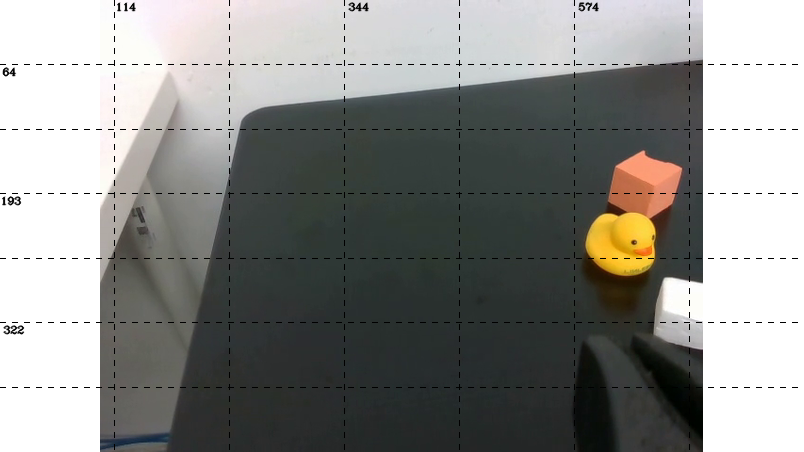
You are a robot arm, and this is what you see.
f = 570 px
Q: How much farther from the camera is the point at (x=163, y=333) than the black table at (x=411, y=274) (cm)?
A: The distance from the camera to the point at (x=163, y=333) minus the distance to the black table at (x=411, y=274) comes out to 40.6 cm.
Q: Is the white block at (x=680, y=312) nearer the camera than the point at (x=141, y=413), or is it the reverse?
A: Between the point at (x=141, y=413) and the white block at (x=680, y=312), the nearer to the camera turns out to be the white block at (x=680, y=312).
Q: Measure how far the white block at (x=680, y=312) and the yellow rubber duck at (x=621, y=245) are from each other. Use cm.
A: The actual distance between the white block at (x=680, y=312) and the yellow rubber duck at (x=621, y=245) is close to 6.7 cm.
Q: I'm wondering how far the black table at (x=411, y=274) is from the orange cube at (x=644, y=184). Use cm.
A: The distance of the orange cube at (x=644, y=184) from the black table at (x=411, y=274) is about 20.0 cm.
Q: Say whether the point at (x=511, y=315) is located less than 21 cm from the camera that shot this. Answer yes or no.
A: No
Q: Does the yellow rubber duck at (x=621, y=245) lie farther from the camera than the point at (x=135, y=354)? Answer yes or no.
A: No
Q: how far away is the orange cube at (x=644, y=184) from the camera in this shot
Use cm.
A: Looking through the camera, the orange cube at (x=644, y=184) is about 46.1 cm away.
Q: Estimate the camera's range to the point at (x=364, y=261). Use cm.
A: The point at (x=364, y=261) lies at roughly 45.9 cm from the camera.
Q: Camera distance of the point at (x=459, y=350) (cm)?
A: The depth at the point at (x=459, y=350) is 38.4 cm.
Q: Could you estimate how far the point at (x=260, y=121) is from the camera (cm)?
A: Relative to the camera, the point at (x=260, y=121) sits at a depth of 66.1 cm.
